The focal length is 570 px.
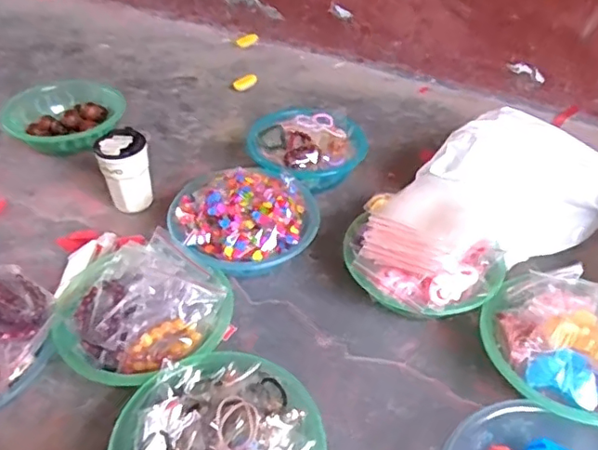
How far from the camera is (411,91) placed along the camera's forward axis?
1399 millimetres

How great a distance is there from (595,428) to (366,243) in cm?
37.0

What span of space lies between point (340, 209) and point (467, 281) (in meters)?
0.352

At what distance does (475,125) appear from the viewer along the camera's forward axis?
1.036m

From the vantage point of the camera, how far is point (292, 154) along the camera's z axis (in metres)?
1.044

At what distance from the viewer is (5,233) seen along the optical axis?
39.64 inches

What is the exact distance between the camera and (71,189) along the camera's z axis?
1110 mm

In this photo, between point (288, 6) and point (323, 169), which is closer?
point (323, 169)

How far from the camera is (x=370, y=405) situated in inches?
29.65

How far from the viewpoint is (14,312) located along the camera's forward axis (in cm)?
73.6

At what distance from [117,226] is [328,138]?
0.424 m

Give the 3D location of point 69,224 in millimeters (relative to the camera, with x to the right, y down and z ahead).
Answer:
(-405, -1, 1003)

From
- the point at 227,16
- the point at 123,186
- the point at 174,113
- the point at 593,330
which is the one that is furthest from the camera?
the point at 227,16

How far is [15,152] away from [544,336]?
3.447 feet

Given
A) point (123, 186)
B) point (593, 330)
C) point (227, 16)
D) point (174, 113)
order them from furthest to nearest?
point (227, 16), point (174, 113), point (123, 186), point (593, 330)

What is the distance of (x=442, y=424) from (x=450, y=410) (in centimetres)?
2.6

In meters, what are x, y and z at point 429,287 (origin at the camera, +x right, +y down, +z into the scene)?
(0.184, 0.088, 0.802)

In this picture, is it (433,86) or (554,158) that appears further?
(433,86)

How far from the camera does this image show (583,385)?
692mm

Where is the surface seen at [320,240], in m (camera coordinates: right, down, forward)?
(0.038, 0.026, 0.982)

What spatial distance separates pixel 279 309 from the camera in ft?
2.866

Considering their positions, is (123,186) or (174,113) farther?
(174,113)

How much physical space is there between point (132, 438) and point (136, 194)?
0.465 metres
